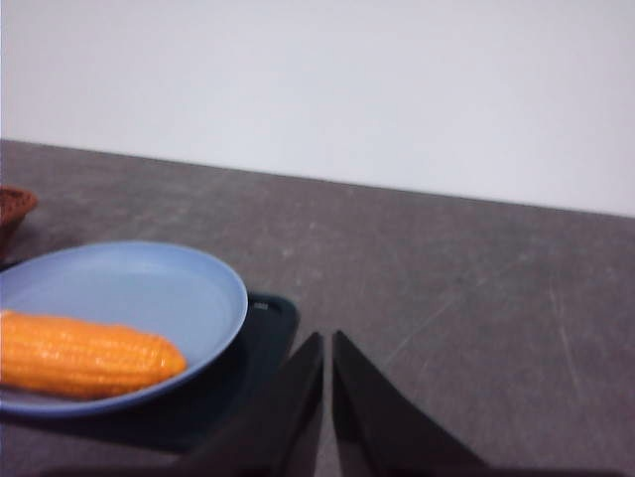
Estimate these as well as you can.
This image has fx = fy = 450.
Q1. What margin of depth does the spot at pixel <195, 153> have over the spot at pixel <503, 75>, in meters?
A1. Approx. 0.112 m.

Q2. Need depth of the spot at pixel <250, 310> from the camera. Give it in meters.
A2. Approx. 0.389 m.

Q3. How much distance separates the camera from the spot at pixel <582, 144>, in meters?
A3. Approx. 0.684 m.

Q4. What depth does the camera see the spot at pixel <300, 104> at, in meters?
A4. Approx. 0.715 m.

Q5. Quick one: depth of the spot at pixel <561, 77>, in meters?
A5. Approx. 0.650 m.

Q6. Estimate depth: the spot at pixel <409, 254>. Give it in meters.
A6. Approx. 0.525 m.

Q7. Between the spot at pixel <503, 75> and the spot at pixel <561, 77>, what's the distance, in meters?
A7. Approx. 0.080 m.

